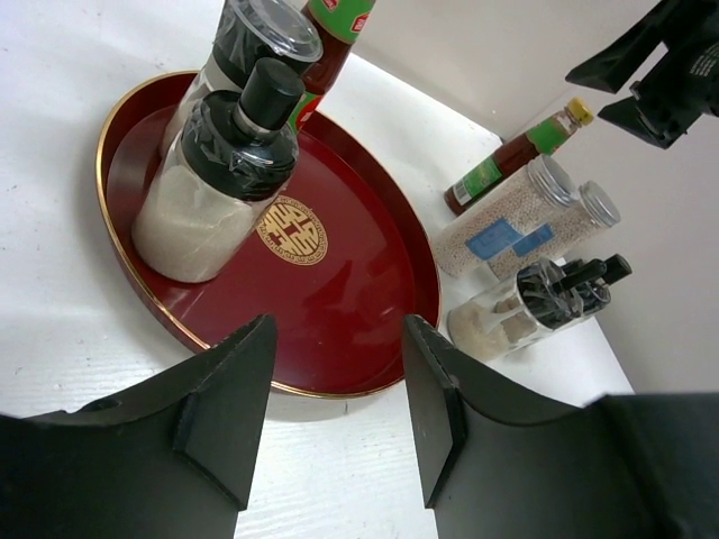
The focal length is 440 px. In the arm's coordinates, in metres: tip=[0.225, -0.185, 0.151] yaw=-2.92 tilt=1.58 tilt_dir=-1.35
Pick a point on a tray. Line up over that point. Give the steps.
Tray: at (338, 263)
Going straight down, the gripper lands at: (185, 440)
Offset right in the picture ≈ 0.092 m
Offset up in the picture ≈ 0.171 m
Picture right, in the arm's axes = (cos(yaw), sin(yaw)) = (cos(-2.92), sin(-2.92)) = (-0.976, -0.220)
Picture up, in the arm's axes = (-sin(yaw), cos(yaw)) = (0.220, -0.976)
Move = offset right × picture right + offset up × picture up = 0.092 × (-0.976, -0.220) + 0.171 × (0.220, -0.976) = (-0.052, -0.187) m
Goal = tip + move = (0.225, -0.185) + (-0.052, -0.187) = (0.173, -0.372) m
Length of the move = √((-0.052)² + (-0.187)²) = 0.194 m
Already lined up (within 0.02 m)? 0.194 ≥ 0.02, so no
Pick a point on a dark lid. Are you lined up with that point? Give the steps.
Dark lid: at (273, 92)
Going straight down, the gripper lands at: (185, 440)
Offset right in the picture ≈ -0.041 m (as if seen from straight overhead; perspective puts the point's pixel right of the landing spot)
Offset up in the picture ≈ 0.107 m
Picture right, in the arm's axes = (cos(yaw), sin(yaw)) = (cos(-2.92), sin(-2.92)) = (-0.976, -0.220)
Picture up, in the arm's axes = (-sin(yaw), cos(yaw)) = (0.220, -0.976)
Move = offset right × picture right + offset up × picture up = -0.041 × (-0.976, -0.220) + 0.107 × (0.220, -0.976) = (0.064, -0.095) m
Goal = tip + move = (0.225, -0.185) + (0.064, -0.095) = (0.289, -0.280) m
Length of the move = √(0.064² + (-0.095)²) = 0.115 m
Lined up (within 0.02 m)? 0.115 ≥ 0.02, so no
